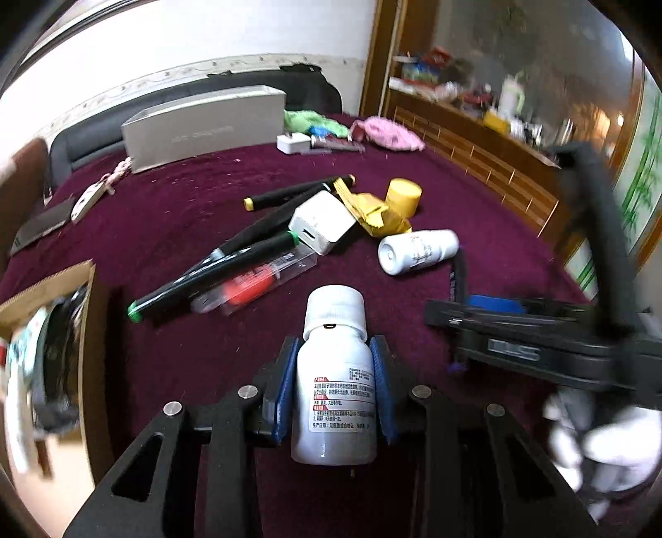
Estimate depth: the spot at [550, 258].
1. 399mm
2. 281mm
2.
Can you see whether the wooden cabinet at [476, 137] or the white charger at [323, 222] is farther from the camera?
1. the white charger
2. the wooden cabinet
2.
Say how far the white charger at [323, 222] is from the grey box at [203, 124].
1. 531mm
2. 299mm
2.
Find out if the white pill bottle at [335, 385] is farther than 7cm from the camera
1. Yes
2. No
1.
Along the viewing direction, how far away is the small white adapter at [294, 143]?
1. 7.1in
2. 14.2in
2.
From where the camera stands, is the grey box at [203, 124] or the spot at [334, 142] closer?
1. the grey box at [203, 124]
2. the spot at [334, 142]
1.
